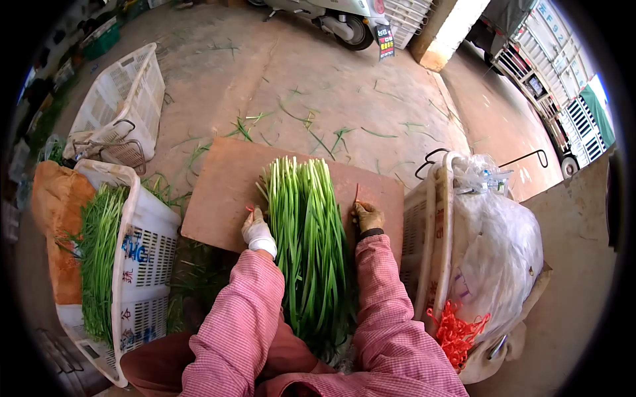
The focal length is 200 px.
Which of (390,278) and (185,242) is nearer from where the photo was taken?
(390,278)

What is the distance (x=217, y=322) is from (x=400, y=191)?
0.570 m

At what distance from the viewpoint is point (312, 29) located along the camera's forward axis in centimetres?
129.5

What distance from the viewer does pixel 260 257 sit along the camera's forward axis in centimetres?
33.0

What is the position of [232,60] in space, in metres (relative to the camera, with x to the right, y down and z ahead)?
(-0.533, -0.931, 1.038)

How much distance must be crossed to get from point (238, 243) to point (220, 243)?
0.147ft

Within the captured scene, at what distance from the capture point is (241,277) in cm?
30.3

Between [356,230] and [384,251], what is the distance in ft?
0.418

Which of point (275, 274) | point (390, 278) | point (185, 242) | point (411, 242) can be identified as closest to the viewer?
point (275, 274)

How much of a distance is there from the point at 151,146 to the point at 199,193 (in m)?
0.588

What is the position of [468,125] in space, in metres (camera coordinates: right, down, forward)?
(1.396, -0.669, 1.323)

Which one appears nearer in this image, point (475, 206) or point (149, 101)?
point (475, 206)

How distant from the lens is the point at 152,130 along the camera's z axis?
28.38 inches

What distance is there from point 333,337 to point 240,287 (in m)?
0.294

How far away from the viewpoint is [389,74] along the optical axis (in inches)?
49.31

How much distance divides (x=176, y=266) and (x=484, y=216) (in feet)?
3.306

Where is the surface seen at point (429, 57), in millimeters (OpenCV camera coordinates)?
(1089, -1339, 1295)

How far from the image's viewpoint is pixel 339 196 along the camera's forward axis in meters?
0.532

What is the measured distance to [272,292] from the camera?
0.306 meters

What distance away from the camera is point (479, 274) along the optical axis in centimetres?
31.1

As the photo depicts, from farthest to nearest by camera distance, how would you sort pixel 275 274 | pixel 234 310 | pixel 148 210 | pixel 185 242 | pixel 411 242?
1. pixel 185 242
2. pixel 411 242
3. pixel 148 210
4. pixel 275 274
5. pixel 234 310

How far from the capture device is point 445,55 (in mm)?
1197

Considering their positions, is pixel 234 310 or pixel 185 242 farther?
pixel 185 242
